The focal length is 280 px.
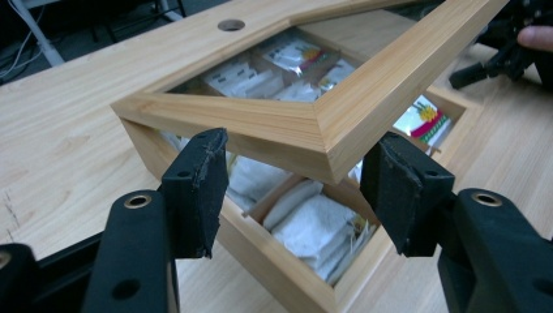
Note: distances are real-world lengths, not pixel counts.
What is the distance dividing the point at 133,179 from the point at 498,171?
38.4 centimetres

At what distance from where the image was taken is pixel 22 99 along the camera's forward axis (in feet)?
1.21

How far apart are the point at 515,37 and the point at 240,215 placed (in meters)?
0.40

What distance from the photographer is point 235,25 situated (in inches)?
19.97

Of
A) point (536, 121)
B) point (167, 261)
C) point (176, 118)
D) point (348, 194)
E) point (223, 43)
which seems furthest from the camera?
point (223, 43)

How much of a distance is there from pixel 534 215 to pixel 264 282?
0.863 feet

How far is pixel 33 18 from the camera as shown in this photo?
1.52m

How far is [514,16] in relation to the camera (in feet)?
1.15

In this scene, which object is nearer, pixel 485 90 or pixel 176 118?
pixel 176 118

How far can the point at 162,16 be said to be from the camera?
6.530ft

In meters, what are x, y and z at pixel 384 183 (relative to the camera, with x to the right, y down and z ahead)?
(0.036, 0.009, 0.094)

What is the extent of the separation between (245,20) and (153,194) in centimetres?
51.9

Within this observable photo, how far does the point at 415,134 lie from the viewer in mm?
244

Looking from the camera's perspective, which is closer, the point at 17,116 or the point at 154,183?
the point at 154,183

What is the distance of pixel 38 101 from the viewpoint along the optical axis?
36.7cm

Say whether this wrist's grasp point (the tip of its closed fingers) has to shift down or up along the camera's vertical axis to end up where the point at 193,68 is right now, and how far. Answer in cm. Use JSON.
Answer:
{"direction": "up", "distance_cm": 8.7}

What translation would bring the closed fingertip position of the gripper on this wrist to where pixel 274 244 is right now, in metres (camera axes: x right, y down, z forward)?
(-0.011, 0.050, 0.056)

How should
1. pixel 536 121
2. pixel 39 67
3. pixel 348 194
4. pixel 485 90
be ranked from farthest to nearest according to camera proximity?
pixel 39 67 → pixel 485 90 → pixel 536 121 → pixel 348 194

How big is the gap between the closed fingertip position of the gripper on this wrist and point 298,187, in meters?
0.10

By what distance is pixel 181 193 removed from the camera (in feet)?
0.25

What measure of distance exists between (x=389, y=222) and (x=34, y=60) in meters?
2.17

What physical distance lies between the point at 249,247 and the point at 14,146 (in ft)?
1.04

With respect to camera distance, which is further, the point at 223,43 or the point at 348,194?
the point at 223,43

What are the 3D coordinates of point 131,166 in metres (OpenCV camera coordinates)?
(-0.155, 0.010, 0.299)

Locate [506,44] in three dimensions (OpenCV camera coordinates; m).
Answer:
(0.284, -0.138, 0.346)

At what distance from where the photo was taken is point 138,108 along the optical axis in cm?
21.4

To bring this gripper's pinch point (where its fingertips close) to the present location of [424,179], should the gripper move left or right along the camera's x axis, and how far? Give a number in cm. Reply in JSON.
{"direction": "right", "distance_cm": 2.9}
